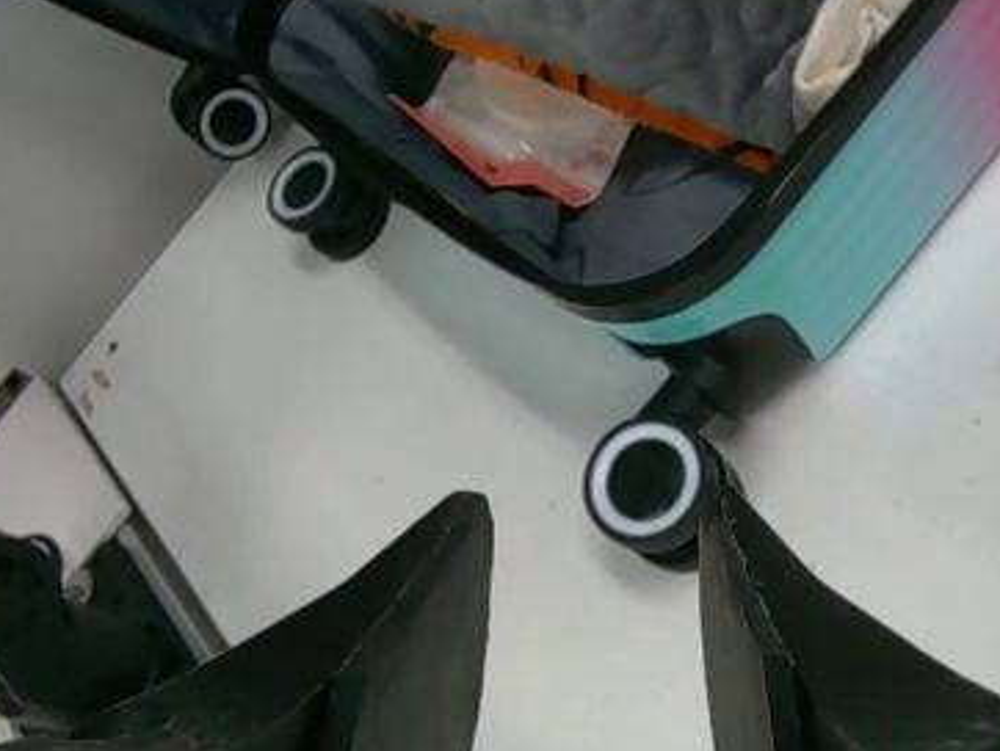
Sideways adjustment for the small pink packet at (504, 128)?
left 6 centimetres

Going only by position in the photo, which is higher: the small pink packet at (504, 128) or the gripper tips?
the small pink packet at (504, 128)

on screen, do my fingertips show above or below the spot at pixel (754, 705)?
above

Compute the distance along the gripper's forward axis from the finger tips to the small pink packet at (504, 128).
38 centimetres

